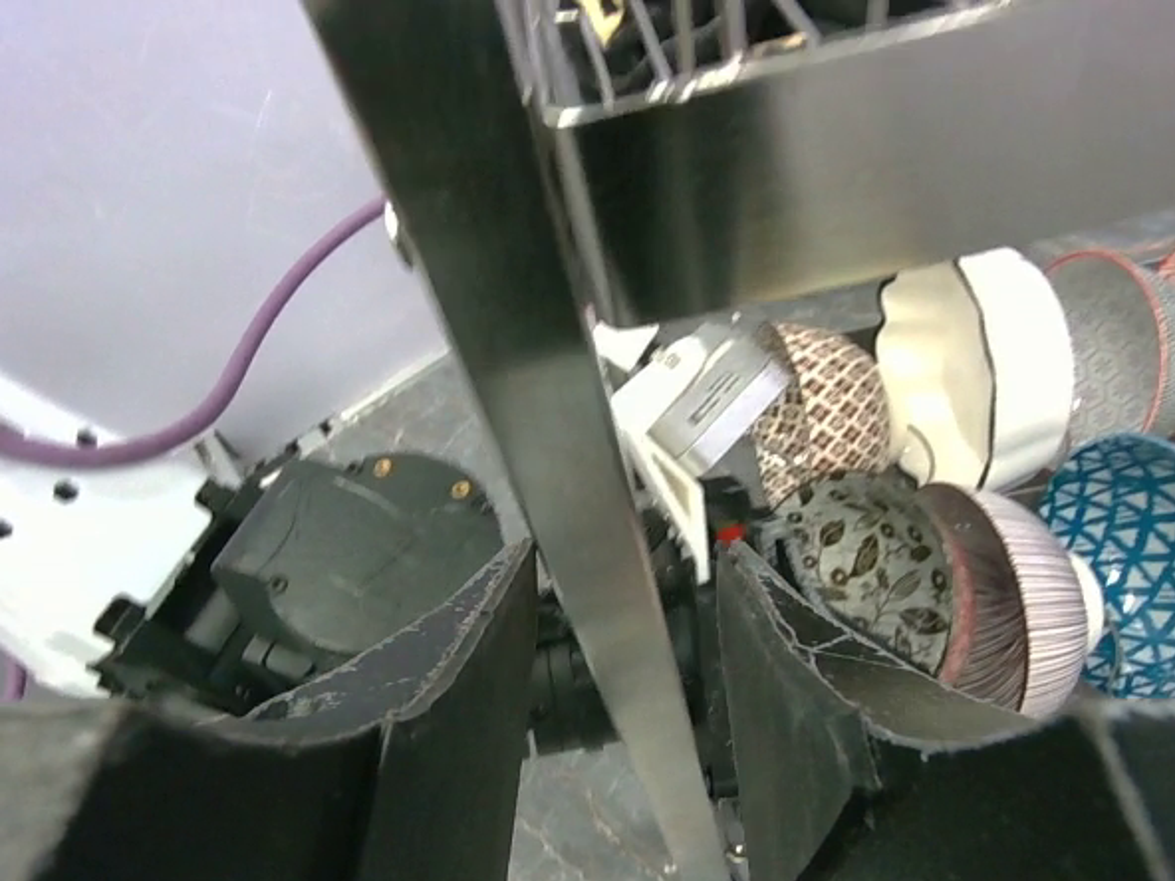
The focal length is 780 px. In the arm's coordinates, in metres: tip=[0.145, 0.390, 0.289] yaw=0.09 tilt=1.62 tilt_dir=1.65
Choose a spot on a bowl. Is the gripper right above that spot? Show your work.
Bowl: pixel (1132, 504)
Where the gripper would land: (625, 566)
Gap right in the picture ≈ 0.190 m
Gap up in the picture ≈ 0.127 m
Picture right, in the arm's axes = (cos(yaw), sin(yaw)) = (cos(0.09), sin(0.09)) = (0.996, 0.090)
Picture up, in the arm's axes = (-sin(yaw), cos(yaw)) = (-0.090, 0.996)
Move = gap right * picture right + gap up * picture up = 0.190 * (0.996, 0.090) + 0.127 * (-0.090, 0.996) = (0.178, 0.144) m
New position = tip + move = (0.145, 0.390) + (0.178, 0.144) = (0.323, 0.534) m
Distance to move = sqrt(0.178^2 + 0.144^2) = 0.229 m
Lined up (within 0.02 m)? 0.229 >= 0.02, so no
